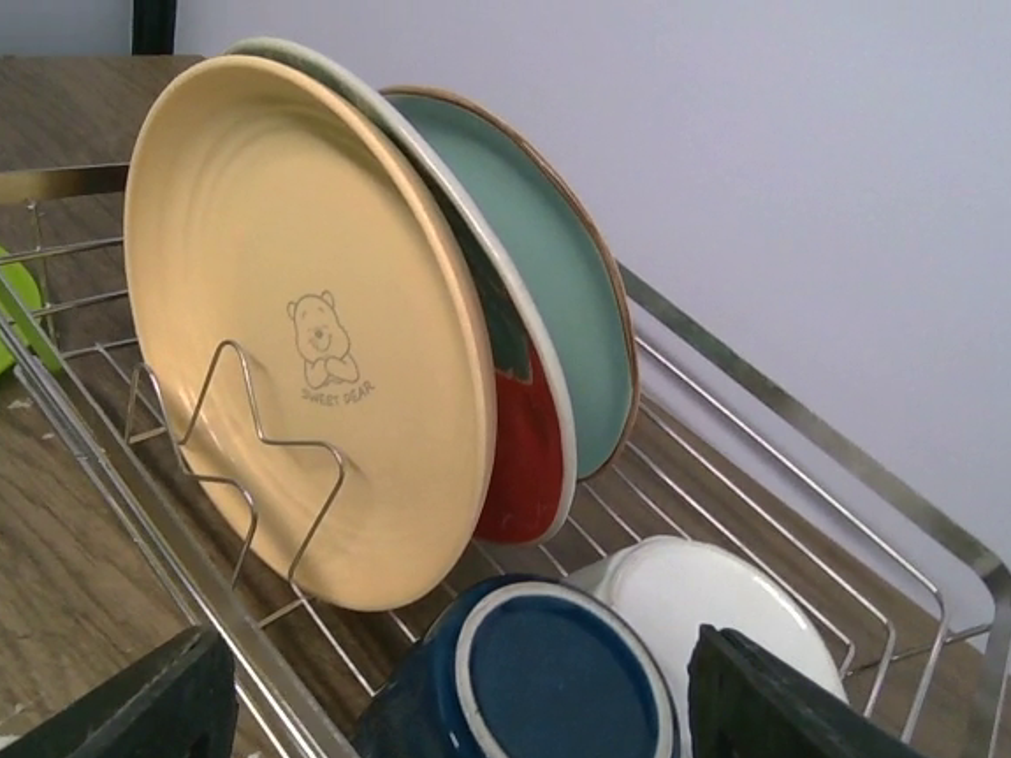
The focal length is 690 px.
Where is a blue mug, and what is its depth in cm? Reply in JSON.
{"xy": [523, 725], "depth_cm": 18.3}
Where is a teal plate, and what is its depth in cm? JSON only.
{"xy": [554, 245], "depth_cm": 25.5}
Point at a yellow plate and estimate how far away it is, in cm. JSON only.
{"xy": [285, 236], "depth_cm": 25.4}
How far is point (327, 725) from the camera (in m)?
0.167
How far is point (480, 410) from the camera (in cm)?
18.9
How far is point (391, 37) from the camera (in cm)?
54.1
